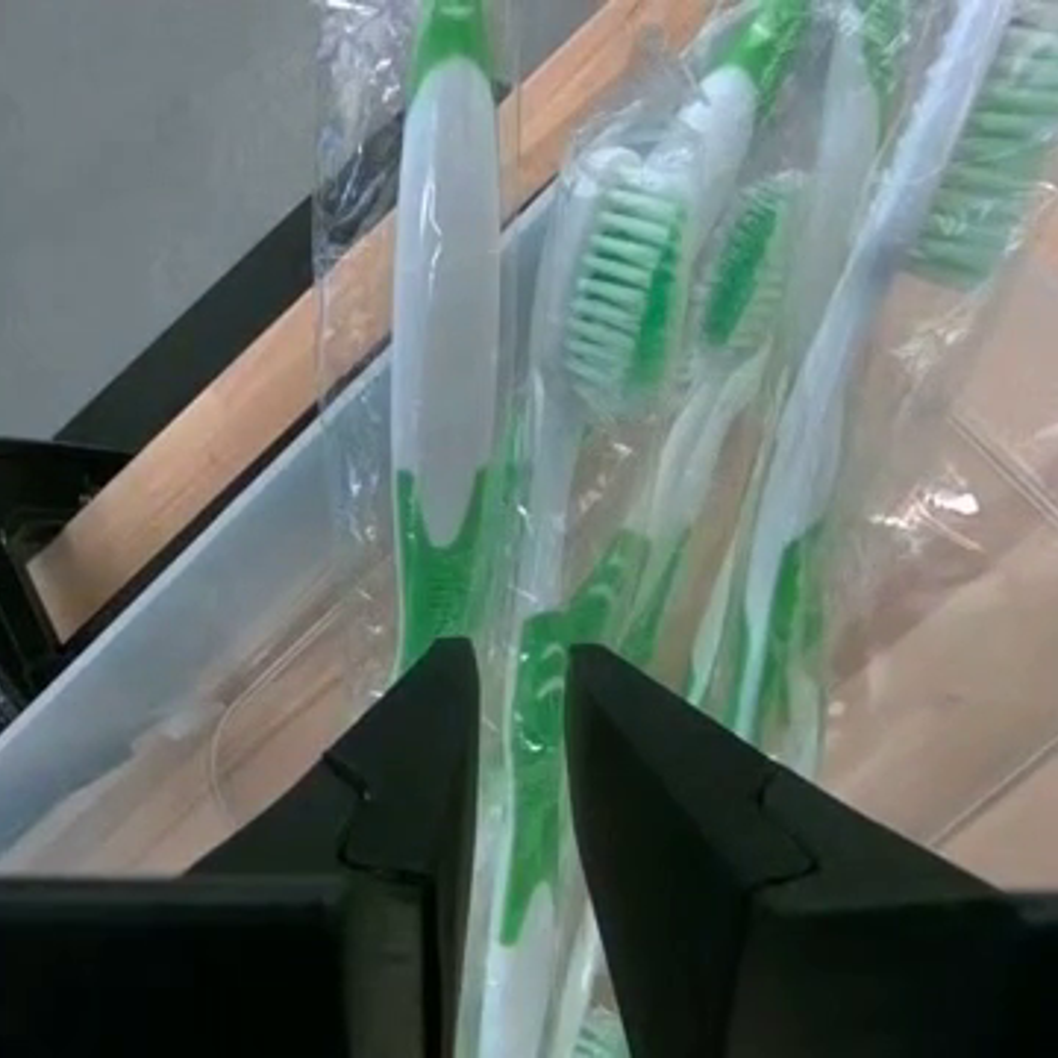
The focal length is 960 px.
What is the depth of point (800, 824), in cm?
6.5
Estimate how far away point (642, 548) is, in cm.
13.8
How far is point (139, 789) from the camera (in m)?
0.214
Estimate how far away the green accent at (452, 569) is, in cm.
13.7
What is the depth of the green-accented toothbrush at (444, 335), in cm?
11.9
